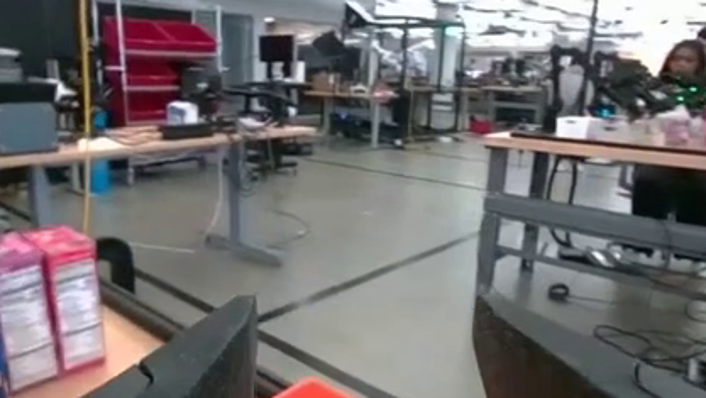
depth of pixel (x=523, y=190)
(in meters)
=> about 3.19 m
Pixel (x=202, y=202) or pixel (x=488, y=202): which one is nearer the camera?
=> pixel (x=488, y=202)
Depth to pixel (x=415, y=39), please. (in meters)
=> about 6.11 m
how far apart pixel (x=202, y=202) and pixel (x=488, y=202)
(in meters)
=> about 2.57 m
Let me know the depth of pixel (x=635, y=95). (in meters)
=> about 2.78 m
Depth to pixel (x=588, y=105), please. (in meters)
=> about 2.77 m
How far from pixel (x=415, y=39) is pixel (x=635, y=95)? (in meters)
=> about 3.62 m
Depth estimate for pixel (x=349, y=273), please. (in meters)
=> about 3.06 m
